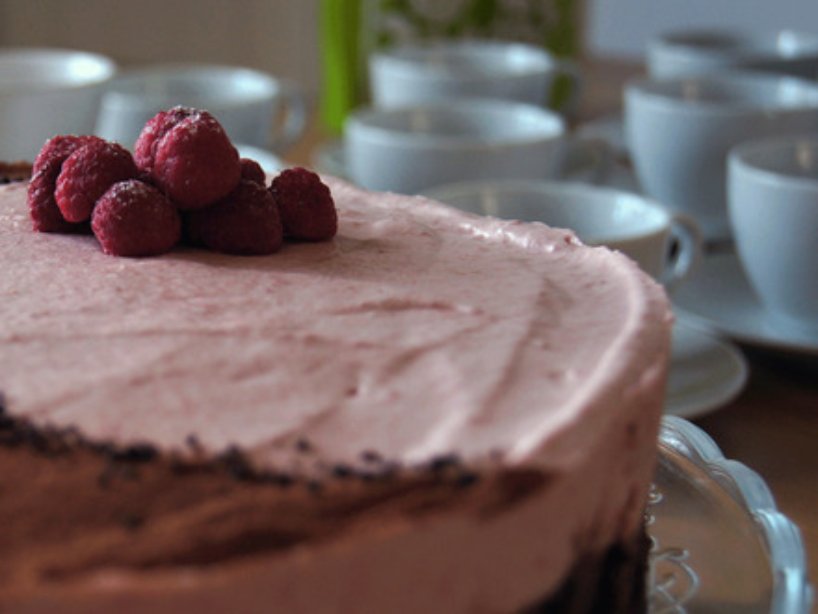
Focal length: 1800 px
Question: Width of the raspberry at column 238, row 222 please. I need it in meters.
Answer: 0.022 meters wide.

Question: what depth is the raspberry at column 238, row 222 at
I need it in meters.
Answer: Roughly 0.417 meters.

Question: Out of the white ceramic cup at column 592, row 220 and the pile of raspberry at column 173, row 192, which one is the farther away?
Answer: The white ceramic cup is further away.

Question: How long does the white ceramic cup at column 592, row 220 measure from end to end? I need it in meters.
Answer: I'd guess 0.086 meters.

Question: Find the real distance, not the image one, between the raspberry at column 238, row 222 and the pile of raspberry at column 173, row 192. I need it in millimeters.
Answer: About 17 millimeters.

